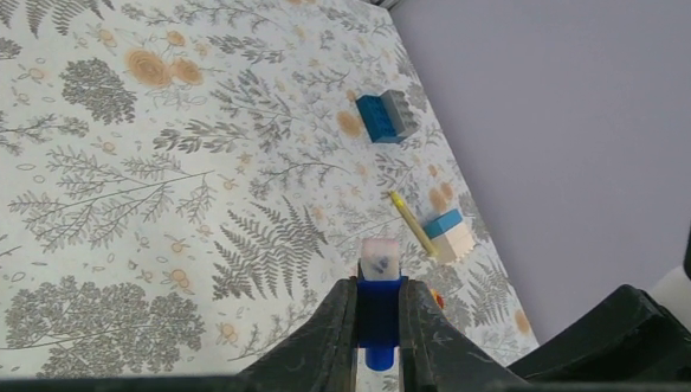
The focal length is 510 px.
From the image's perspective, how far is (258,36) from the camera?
628mm

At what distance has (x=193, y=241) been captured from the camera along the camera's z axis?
443 mm

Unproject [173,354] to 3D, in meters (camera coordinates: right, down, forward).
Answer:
(-0.128, 0.120, 0.388)

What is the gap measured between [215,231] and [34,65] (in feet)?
0.611

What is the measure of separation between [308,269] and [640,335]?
13.98 inches

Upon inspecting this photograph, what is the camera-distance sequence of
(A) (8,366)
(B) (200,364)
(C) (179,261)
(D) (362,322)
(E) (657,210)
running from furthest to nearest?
1. (E) (657,210)
2. (C) (179,261)
3. (B) (200,364)
4. (A) (8,366)
5. (D) (362,322)

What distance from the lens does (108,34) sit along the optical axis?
18.89 inches

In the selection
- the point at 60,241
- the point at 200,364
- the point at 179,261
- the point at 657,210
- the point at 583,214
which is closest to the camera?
the point at 60,241

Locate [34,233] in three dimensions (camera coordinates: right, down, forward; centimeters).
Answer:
(-21.0, 2.7, 36.2)

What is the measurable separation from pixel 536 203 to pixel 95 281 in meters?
0.643

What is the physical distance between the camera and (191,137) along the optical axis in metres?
0.491

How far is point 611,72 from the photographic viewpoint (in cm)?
70.8

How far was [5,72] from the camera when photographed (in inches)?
15.77

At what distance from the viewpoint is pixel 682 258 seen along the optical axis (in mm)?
665

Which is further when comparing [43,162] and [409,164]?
[409,164]

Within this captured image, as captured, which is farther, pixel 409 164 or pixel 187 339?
pixel 409 164

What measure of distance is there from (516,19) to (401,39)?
0.214 metres

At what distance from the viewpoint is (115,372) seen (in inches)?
13.98

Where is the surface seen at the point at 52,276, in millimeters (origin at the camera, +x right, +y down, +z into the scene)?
(-197, 55, 358)

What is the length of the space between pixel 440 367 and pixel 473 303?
0.659 meters

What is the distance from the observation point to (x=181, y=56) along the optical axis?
20.82 inches

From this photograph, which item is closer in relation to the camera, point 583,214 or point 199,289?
point 199,289

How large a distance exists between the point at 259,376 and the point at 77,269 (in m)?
0.343
